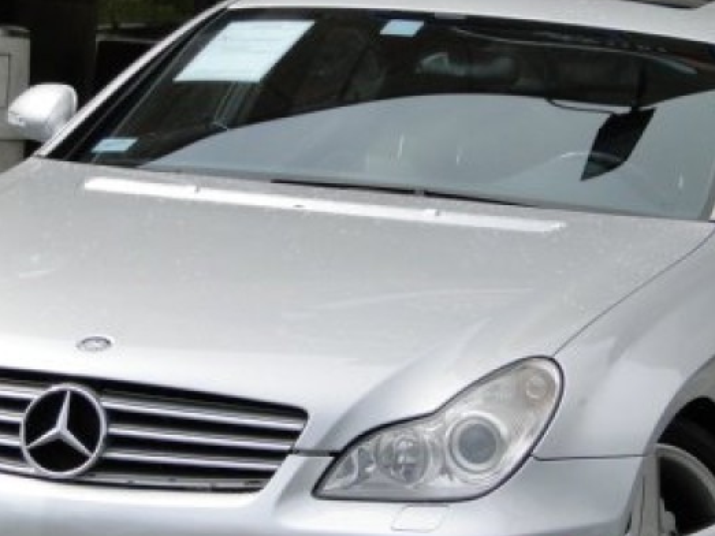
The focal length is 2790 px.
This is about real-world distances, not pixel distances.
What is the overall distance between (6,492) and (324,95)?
187cm

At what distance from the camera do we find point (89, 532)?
16.1 feet

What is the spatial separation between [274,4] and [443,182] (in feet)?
3.36

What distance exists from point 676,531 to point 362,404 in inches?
34.8

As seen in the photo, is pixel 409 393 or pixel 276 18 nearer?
pixel 409 393

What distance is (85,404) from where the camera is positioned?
5.02m

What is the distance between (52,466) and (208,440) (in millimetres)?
287

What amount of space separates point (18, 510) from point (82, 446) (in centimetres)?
16

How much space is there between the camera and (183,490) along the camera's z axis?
4948 mm

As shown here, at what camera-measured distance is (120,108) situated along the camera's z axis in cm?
673

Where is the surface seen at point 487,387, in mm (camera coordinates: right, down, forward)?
(234, 215, 5026)

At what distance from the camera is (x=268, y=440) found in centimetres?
495

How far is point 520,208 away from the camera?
19.7ft

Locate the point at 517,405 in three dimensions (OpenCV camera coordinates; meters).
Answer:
(0.29, 0.25, 5.04)

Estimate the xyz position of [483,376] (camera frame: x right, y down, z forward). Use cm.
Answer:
(23, 20, 503)

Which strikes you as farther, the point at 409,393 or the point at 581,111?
the point at 581,111

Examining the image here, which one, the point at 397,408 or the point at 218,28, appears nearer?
the point at 397,408

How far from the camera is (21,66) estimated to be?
9.86 m

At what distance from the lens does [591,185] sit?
6136 millimetres

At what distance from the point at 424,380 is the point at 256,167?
144 centimetres

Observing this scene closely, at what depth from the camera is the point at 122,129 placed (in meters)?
6.63
